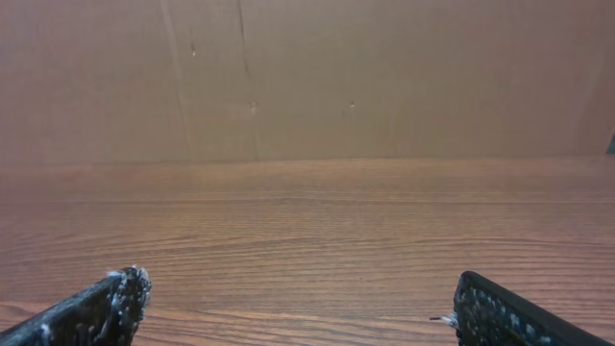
Which is further into the scene, point (603, 234) or point (19, 115)?
A. point (19, 115)
B. point (603, 234)
A
Judging from the image, how far is point (19, 115) from point (158, 124)?
A. 31.7 cm
B. 67.5 cm
A
Let me know the depth of point (158, 124).
A. 96.2 cm
B. 64.7 cm
B
Estimate the camera's range to point (510, 278).
A. 15.1 cm
B. 32.5 cm
B
How far back from the lens is point (383, 124)?
A. 59.9 cm
B. 29.9 cm
A
Is the gap between the camera and point (254, 86) smaller than 20 cm?
A. No
B. Yes
A
What distance separates point (241, 280) from the camera?
A. 239.8 cm
B. 66.3 cm
C. 126.1 cm
D. 34.9 cm
D
